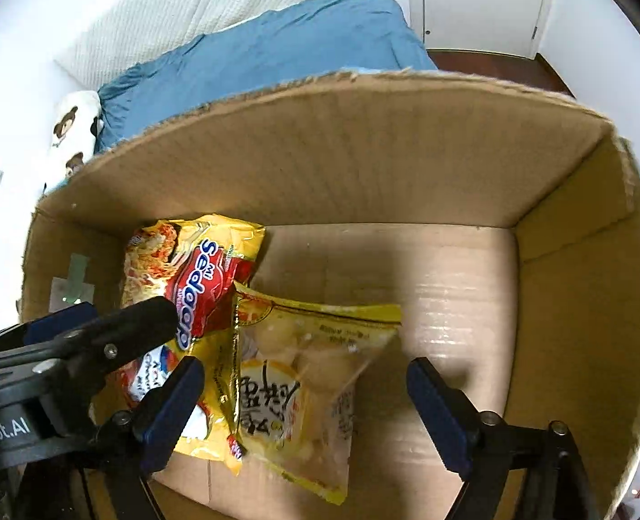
Comparing how far the surface at 221,298 and the surface at 303,114 are from the camera, the nearer is the surface at 303,114.
Comparing how far the surface at 500,97 and the surface at 367,125 are from the camera, the nearer is the surface at 500,97.
Comparing how far the surface at 447,144 and the surface at 395,401 are from the camera, the nearer is the surface at 447,144.
The camera sees the surface at 377,479 at a depth of 122 mm.
distance from the surface at 447,144 to the surface at 303,114 is roughly 42 mm
